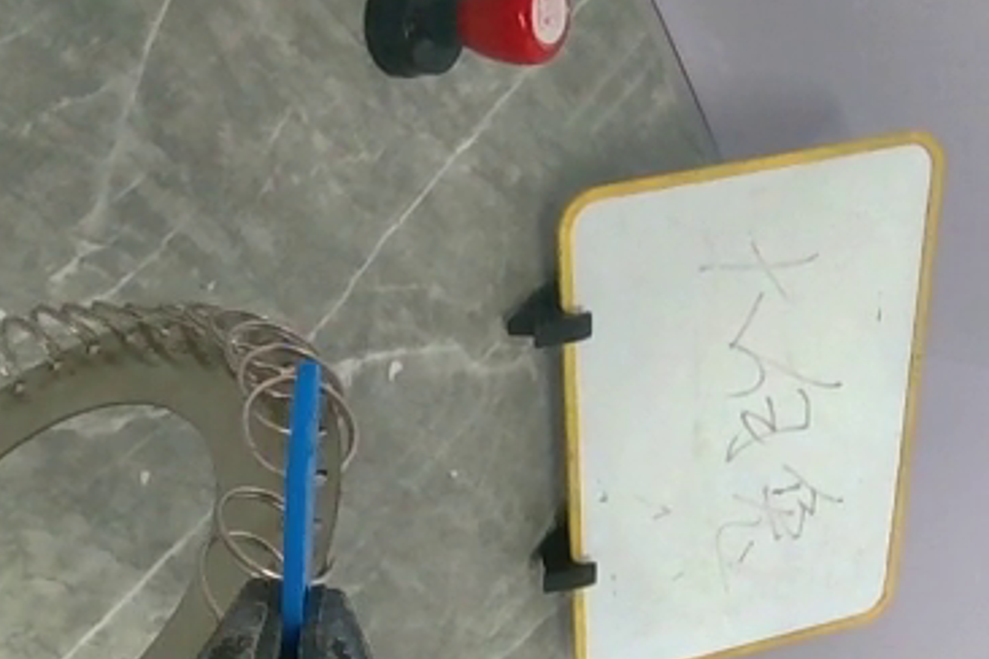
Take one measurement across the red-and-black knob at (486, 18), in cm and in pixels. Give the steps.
Real size: about 8.1 cm
Edges: (365, 26), (567, 13)
Apparent size = sqrt((567 - 365)^2 + (26 - 13)^2) = 202 px
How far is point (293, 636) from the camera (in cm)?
12.0
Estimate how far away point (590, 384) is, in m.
0.550
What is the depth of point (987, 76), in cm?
54.0
